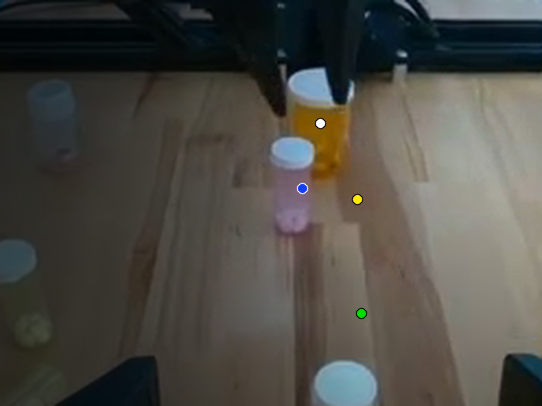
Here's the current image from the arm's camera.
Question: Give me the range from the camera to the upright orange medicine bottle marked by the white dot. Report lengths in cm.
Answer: 49.9cm

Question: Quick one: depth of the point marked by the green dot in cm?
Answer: 41.4cm

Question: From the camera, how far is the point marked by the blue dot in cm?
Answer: 45.3cm

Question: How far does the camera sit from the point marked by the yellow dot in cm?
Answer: 50.4cm

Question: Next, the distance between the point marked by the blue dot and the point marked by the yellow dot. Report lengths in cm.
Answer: 6.5cm

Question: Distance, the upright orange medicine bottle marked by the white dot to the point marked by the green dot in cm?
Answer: 14.8cm

